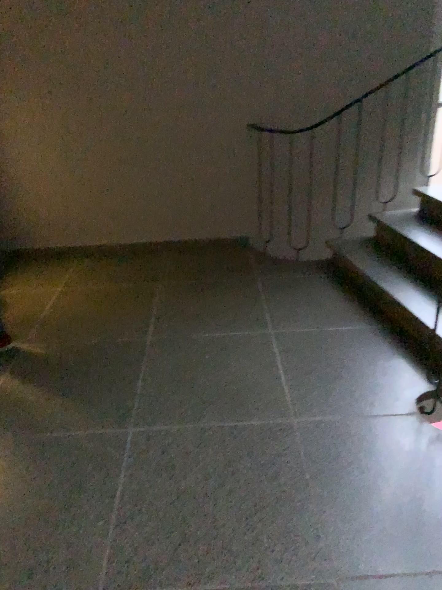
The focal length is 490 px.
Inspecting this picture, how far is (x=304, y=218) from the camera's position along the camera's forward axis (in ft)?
12.8

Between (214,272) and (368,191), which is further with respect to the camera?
(368,191)

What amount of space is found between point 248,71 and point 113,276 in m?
1.73

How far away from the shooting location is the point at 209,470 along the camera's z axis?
1.80 m

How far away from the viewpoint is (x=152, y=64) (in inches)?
133

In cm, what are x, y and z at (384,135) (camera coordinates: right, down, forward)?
(123, -114, 366)

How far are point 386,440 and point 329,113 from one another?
2.52 metres

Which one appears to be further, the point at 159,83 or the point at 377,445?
the point at 159,83

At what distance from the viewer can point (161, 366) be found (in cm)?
244

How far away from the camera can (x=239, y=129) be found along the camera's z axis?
3.59 metres

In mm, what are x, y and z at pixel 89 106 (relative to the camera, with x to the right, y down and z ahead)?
(-925, -1295, 3465)

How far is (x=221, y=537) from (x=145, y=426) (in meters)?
0.62

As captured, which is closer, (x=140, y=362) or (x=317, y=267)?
(x=140, y=362)

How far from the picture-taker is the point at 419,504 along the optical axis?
1.62 metres

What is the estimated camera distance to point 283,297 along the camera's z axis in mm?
3072

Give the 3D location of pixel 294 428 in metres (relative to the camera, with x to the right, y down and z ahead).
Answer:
(0.30, 0.57, 1.99)

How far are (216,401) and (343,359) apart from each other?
2.28 feet

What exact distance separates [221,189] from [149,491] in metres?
2.55

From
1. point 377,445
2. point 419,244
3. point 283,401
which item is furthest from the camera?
point 419,244

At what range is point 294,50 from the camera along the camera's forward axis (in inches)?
133

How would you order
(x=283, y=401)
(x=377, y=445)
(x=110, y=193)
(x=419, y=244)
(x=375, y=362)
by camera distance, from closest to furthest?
(x=377, y=445), (x=283, y=401), (x=375, y=362), (x=419, y=244), (x=110, y=193)

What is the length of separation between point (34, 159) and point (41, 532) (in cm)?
278

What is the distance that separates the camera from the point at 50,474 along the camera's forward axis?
1.81 metres
